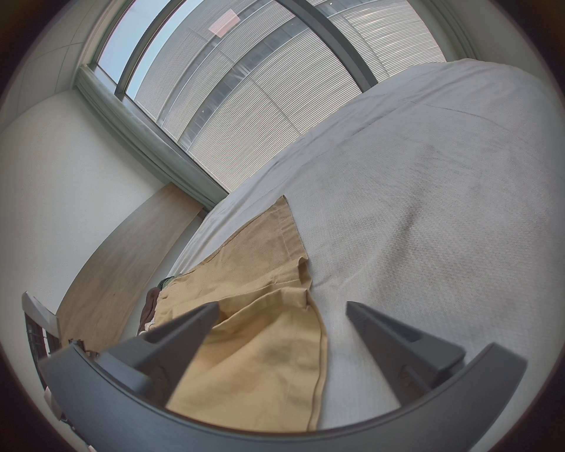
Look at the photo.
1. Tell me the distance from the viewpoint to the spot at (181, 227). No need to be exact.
Roughly 107 cm
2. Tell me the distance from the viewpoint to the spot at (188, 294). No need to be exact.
Roughly 29 cm
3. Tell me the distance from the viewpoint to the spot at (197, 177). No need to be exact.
Roughly 112 cm
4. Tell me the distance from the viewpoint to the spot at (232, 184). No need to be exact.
Roughly 124 cm
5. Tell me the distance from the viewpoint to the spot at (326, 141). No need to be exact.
Roughly 37 cm
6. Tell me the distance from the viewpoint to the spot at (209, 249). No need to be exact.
Roughly 46 cm
